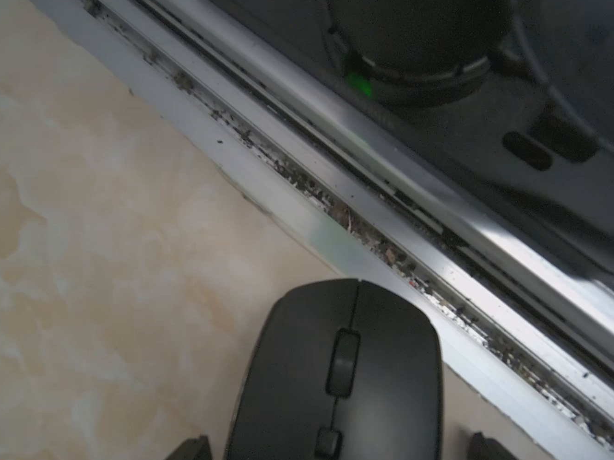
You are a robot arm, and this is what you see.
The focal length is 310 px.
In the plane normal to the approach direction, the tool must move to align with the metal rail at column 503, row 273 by 5.9cm right and 4.0cm up.
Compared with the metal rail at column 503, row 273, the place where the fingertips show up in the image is lower.
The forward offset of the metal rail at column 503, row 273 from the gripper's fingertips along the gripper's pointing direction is 3.0cm.
